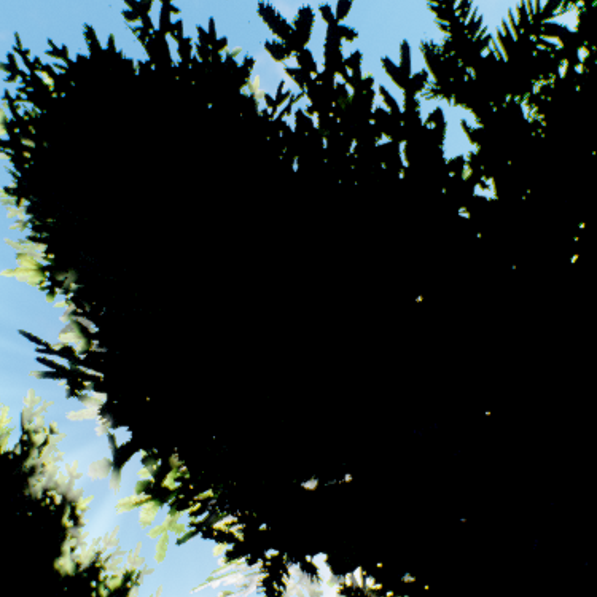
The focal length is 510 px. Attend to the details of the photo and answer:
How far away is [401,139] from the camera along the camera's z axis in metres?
3.93

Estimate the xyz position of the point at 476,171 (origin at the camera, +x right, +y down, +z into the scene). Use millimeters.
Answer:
(821, -579, 2545)

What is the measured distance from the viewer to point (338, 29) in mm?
3819

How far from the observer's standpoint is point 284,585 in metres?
1.16

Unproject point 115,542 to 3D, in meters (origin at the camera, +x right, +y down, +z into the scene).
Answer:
(-3.07, 4.07, 7.88)

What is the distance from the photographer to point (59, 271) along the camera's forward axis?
4544 mm

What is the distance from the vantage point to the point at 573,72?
8.35 ft

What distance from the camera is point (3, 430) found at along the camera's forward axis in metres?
8.99

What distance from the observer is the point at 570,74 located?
2.56 metres

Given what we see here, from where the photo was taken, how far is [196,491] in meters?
3.50

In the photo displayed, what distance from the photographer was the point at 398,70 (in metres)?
3.89
